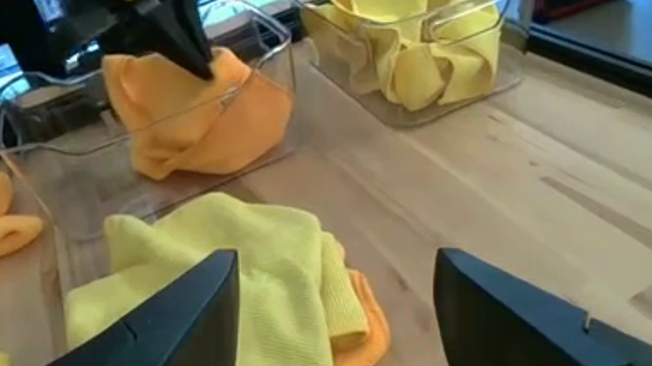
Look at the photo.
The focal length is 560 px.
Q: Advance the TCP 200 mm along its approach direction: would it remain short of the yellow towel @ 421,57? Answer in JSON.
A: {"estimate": true}
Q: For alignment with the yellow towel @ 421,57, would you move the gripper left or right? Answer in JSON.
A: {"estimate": "right"}
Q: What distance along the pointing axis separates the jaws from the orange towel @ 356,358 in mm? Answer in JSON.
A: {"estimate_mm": 155}
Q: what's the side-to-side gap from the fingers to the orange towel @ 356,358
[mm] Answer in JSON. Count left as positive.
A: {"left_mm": -23}
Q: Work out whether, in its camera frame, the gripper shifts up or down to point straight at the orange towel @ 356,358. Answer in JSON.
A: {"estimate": "down"}
